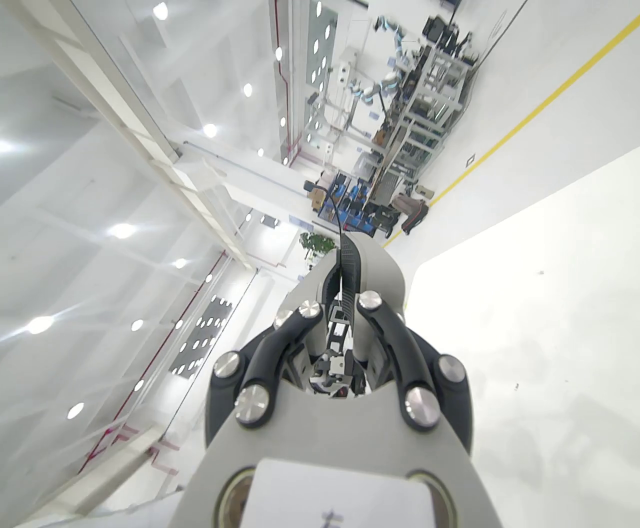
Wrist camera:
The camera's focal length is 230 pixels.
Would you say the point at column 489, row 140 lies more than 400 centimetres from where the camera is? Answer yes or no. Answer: no
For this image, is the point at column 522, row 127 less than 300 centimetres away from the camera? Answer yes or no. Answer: yes
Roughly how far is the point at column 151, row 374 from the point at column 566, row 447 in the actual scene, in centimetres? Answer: Somewhere around 864 centimetres.
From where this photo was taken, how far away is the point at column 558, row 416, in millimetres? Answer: The depth is 306 millimetres.
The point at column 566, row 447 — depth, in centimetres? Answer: Looks like 28 centimetres.
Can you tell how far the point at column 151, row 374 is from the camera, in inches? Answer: That's 242 inches.
